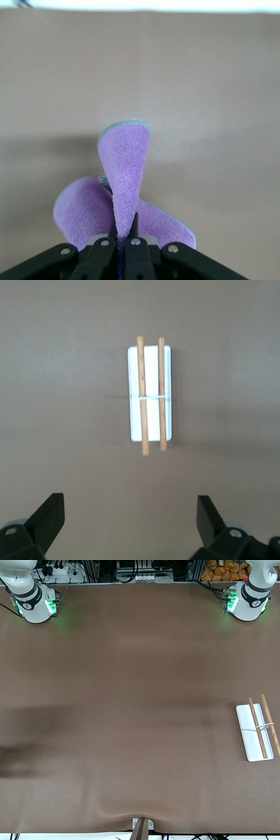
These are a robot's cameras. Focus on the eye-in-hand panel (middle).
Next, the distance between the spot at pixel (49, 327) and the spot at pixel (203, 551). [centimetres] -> 61 cm.
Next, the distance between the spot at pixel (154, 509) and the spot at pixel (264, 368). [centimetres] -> 47 cm.
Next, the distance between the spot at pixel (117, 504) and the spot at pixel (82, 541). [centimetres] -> 15 cm.
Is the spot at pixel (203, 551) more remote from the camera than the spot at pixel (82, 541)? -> No.
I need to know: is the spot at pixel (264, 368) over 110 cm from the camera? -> No.
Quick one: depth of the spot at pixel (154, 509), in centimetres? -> 62 cm.
